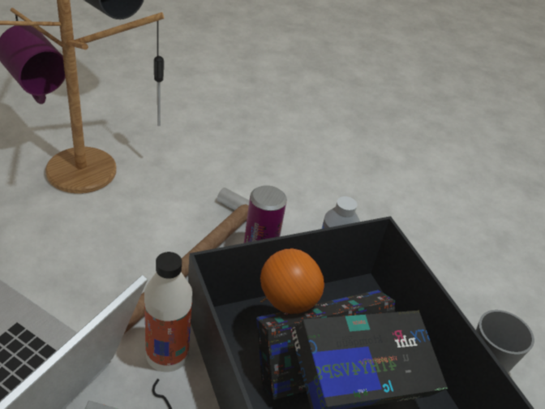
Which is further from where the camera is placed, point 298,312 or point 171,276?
point 298,312

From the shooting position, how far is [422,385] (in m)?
0.712

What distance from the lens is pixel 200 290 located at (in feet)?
2.478

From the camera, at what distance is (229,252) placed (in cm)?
80.6

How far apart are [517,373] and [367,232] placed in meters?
0.278

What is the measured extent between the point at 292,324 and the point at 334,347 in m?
0.071

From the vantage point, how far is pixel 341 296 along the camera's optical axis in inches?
36.14

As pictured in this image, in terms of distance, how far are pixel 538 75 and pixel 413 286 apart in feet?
3.041

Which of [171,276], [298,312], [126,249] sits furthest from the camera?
[126,249]

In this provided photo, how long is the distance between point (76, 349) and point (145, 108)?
2.426 feet

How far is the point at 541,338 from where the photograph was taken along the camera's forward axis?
911mm

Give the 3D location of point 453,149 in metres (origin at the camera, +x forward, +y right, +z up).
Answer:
(1.252, 0.364, 0.110)

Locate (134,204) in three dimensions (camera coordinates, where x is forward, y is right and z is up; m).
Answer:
(1.014, -0.232, -0.001)

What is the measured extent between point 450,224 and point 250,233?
38.7 cm

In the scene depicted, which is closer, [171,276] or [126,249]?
[171,276]

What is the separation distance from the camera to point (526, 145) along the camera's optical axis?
4.248 ft

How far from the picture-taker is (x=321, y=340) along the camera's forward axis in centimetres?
68.6

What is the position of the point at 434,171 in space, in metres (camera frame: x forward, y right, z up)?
(1.188, 0.309, 0.063)

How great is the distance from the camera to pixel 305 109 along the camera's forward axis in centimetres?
130.0

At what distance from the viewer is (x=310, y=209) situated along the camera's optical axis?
1060 mm

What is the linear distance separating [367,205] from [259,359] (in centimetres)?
38.8

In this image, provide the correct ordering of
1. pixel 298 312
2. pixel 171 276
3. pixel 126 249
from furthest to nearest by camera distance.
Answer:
1. pixel 126 249
2. pixel 298 312
3. pixel 171 276

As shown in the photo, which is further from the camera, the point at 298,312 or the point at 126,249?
the point at 126,249
